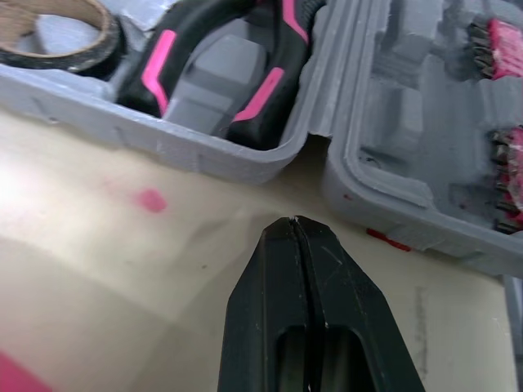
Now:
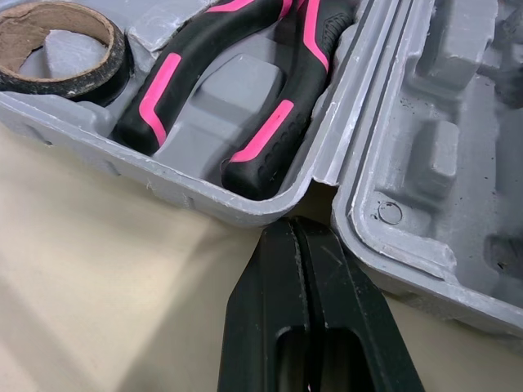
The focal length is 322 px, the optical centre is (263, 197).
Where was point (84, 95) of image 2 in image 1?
moved
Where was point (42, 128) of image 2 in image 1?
moved
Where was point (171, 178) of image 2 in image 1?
moved
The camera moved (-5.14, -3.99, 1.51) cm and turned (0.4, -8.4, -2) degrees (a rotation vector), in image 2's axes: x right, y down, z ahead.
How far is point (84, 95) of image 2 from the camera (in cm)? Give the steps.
In image 1: it moved, so can't triangulate
Estimated depth ≈ 9.3 cm
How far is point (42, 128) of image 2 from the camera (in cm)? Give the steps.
In image 1: it moved, so can't triangulate
Estimated depth ≈ 8.3 cm
